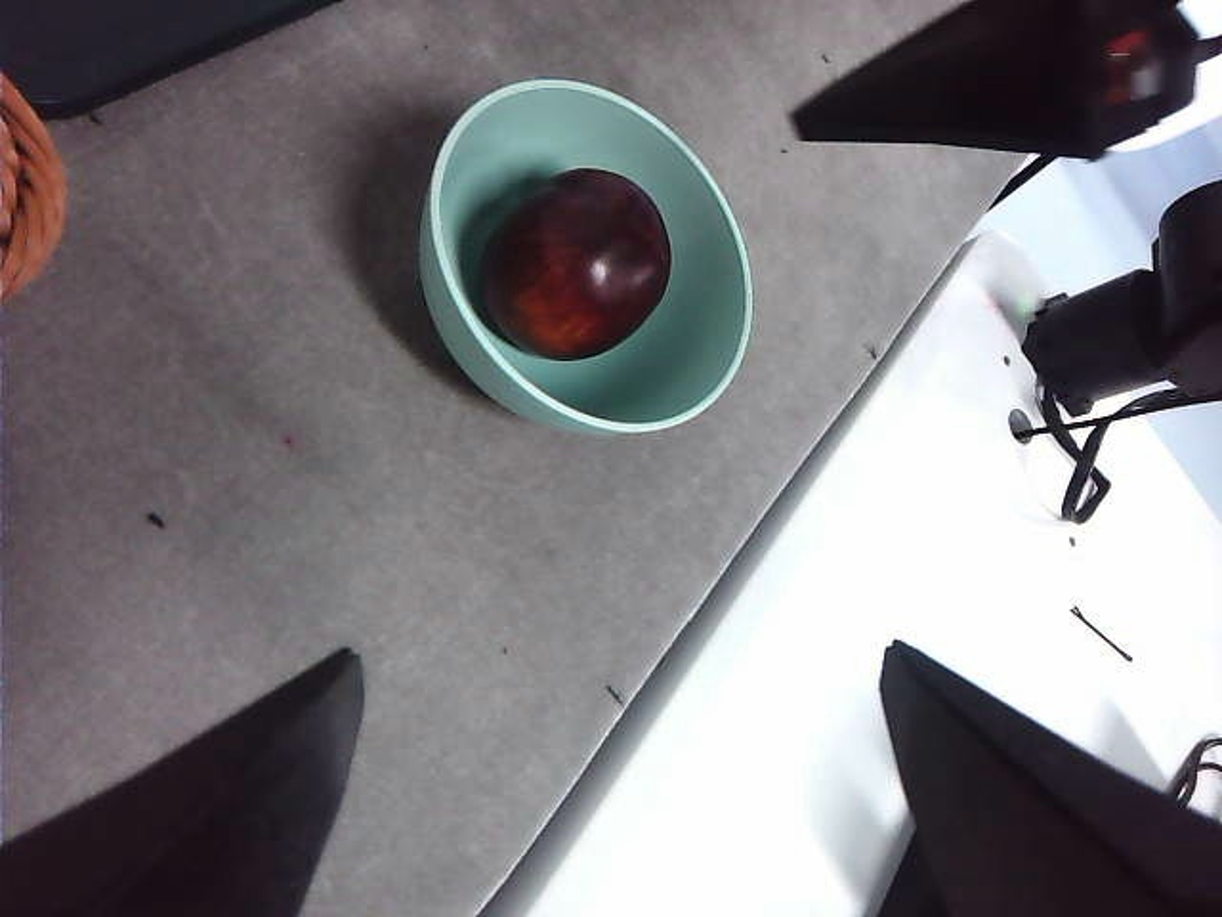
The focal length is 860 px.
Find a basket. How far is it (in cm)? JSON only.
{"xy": [31, 170], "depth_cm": 19.4}
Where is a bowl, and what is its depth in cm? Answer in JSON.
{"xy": [541, 128], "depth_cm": 30.8}
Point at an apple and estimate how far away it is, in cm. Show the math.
Location: (575, 276)
Edges: (506, 338), (648, 196)
Apparent span = √((648 − 506)² + (338 − 196)²) = 201 px
True span ≈ 6.8 cm
Distance from the camera = focal length × true span / apparent span = 860 × 6.8 / 201 = 29.1 cm
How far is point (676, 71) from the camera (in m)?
0.40
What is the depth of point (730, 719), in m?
0.34
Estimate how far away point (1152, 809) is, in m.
0.08
